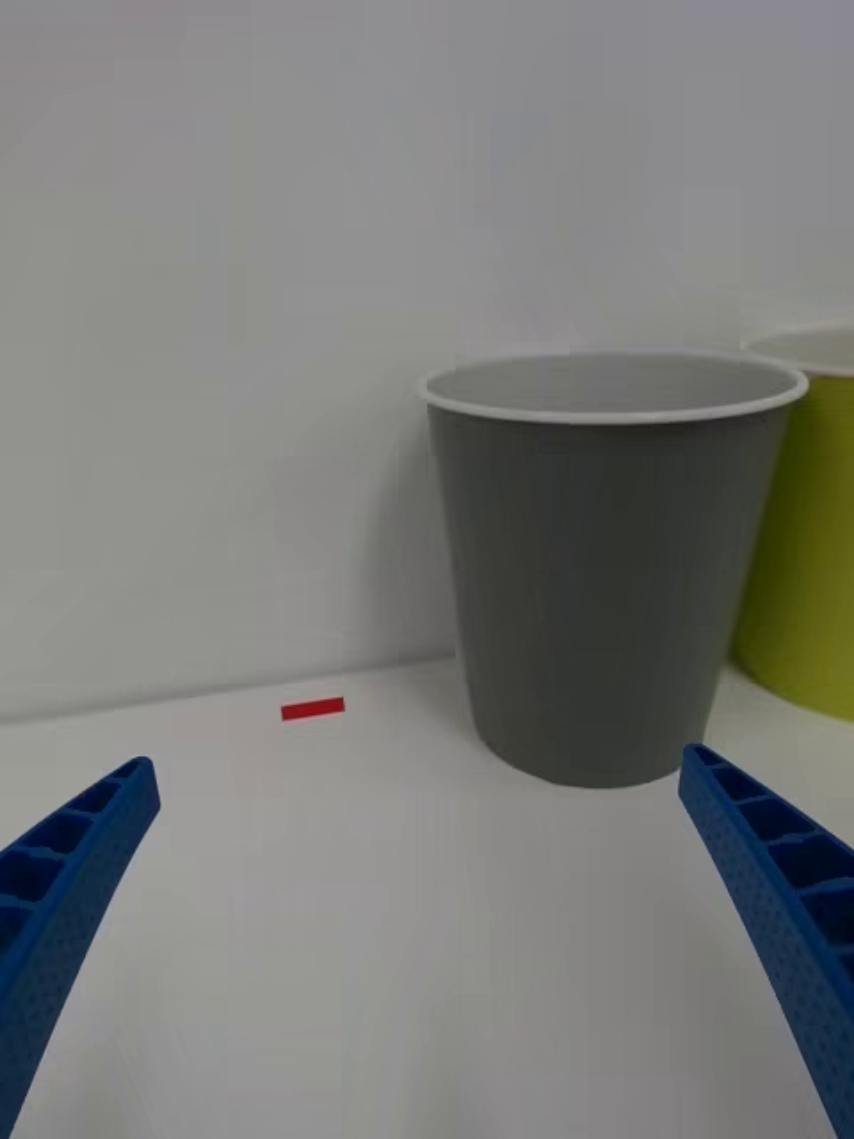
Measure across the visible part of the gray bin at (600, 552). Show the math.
True span: about 28.6 cm
Edges: (614, 353), (614, 785)
Apparent span = 785 - 353 = 432 px
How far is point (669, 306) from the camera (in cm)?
49.0
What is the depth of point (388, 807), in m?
0.413
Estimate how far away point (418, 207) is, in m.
0.435
